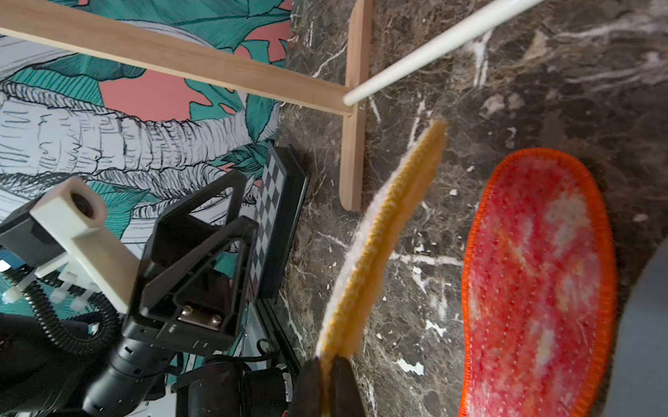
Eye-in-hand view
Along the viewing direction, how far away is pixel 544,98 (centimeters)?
Around 17.5 cm.
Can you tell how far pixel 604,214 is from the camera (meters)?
Around 0.145 m.
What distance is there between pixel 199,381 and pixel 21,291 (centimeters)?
Around 25.2 cm.
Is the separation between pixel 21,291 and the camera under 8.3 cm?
No.
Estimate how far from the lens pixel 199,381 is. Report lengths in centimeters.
Around 38.5 cm.
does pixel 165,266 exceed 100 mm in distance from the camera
Yes.
